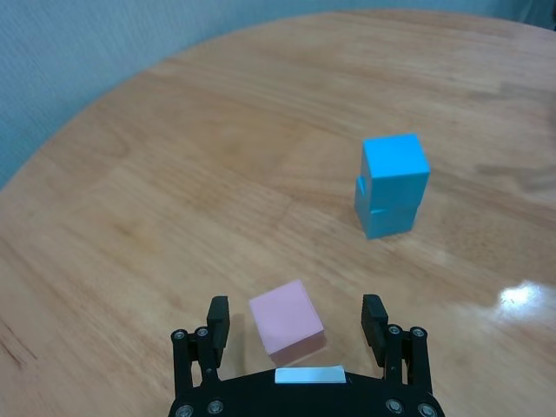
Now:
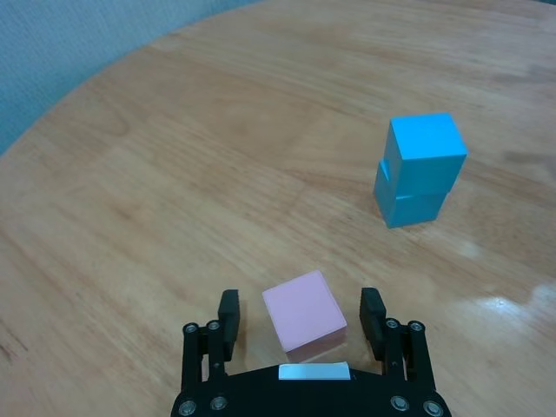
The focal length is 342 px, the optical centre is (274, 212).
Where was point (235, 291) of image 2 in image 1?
[224, 298]
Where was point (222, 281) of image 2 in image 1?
[215, 291]
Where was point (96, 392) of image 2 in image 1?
[100, 396]
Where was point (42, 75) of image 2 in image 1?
[48, 101]
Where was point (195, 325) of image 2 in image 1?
[183, 331]
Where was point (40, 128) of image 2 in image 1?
[46, 151]
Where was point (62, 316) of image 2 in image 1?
[68, 327]
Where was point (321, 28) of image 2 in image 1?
[309, 50]
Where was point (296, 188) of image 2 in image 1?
[283, 204]
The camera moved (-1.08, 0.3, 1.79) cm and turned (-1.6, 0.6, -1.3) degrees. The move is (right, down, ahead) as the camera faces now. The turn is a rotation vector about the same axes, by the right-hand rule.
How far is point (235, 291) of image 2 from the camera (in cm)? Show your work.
Same point in image 1: (224, 298)
Lens distortion: small
Corrected for the turn = (224, 298) rotated by (1.6, -0.6, 1.3) degrees = (219, 287)
Shift in x = 219 - 235 = -16 px
Pixels from centre = 219 - 274 = -55 px
Depth = (focal length * move right - pixels from centre * move ahead) / shift = (342 * (-1.08) - (-55) * 1.79) / (-16) = (-369.36 - (-98.45)) / (-16) = -270.91 / (-16) = 16.9 cm
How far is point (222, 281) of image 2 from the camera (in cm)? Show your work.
Same point in image 1: (215, 291)
Lens distortion: small
Corrected for the turn = (215, 291) rotated by (1.6, -0.6, 1.3) degrees = (210, 280)
Shift in x = 210 - 222 = -12 px
Pixels from centre = 210 - 274 = -64 px
Depth = (focal length * move right - pixels from centre * move ahead) / shift = (342 * (-1.08) - (-64) * 1.79) / (-12) = (-369.36 - (-114.56)) / (-12) = -254.8 / (-12) = 21.2 cm
